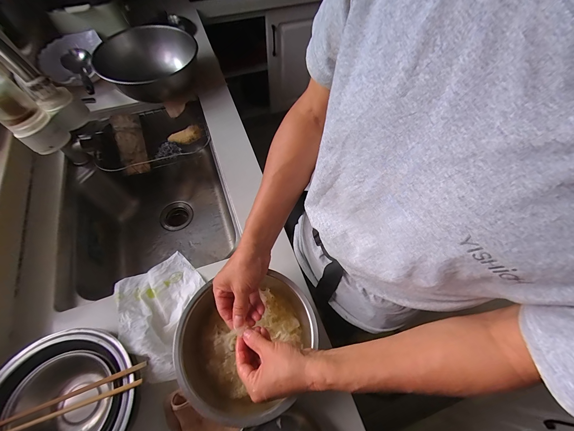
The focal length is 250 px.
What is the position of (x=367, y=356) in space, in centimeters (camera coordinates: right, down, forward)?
(9.9, 17.2, 30.9)

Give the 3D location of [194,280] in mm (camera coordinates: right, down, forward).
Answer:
(-194, 136, 526)

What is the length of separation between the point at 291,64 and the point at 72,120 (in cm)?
145.9

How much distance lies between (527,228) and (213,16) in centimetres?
149.0

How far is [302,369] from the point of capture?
31.2cm

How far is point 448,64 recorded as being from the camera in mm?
161

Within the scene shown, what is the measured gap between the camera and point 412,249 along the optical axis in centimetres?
23.7

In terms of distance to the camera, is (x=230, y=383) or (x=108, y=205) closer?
(x=230, y=383)

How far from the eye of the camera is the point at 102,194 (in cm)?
74.2

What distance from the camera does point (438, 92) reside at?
17.1cm

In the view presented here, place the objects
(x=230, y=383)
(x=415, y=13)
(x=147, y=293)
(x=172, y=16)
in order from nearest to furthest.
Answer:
1. (x=415, y=13)
2. (x=230, y=383)
3. (x=147, y=293)
4. (x=172, y=16)

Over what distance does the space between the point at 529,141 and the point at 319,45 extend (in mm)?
230

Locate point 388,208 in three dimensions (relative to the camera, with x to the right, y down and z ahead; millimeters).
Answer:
(100, -7, 249)

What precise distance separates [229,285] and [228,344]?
0.12 m

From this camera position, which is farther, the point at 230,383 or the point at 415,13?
the point at 230,383

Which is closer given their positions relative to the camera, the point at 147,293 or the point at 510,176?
the point at 510,176

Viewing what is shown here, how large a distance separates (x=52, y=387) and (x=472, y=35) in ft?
2.12

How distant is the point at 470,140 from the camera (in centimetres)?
16.3

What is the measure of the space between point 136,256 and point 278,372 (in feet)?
2.14

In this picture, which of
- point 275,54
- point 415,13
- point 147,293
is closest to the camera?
point 415,13

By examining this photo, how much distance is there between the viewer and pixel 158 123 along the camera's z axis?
0.86 m

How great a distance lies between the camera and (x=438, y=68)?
6.55 inches

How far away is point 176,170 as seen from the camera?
91.6 centimetres
